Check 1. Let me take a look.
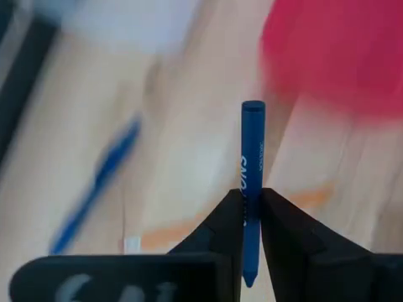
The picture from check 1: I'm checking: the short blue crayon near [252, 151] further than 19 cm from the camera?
no

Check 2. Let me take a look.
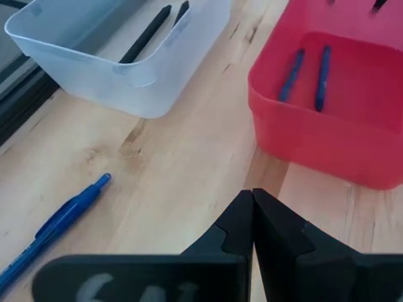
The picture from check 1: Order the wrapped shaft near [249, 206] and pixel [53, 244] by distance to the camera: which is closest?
the wrapped shaft near [249, 206]

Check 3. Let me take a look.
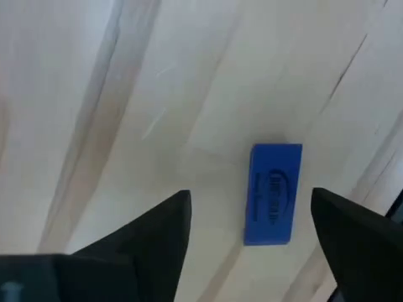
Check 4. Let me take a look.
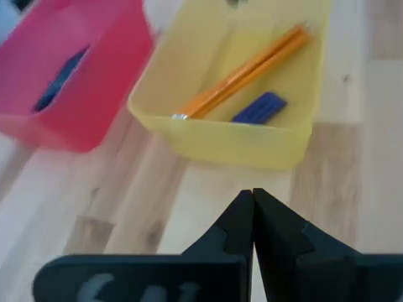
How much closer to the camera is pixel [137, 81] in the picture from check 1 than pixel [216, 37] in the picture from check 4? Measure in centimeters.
4.2 cm

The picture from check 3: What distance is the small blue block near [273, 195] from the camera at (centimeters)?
~11.4 cm

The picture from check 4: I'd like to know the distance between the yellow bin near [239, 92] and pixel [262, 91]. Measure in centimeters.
~2.2 cm

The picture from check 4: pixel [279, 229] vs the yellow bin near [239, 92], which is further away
the yellow bin near [239, 92]

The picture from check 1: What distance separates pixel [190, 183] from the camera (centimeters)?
~23.5 cm

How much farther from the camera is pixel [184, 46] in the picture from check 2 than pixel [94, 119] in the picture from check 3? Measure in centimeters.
10.9 cm

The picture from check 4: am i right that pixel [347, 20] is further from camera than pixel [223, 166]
yes

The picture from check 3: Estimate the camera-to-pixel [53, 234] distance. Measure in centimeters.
~13.0 cm

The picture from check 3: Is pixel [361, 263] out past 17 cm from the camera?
no

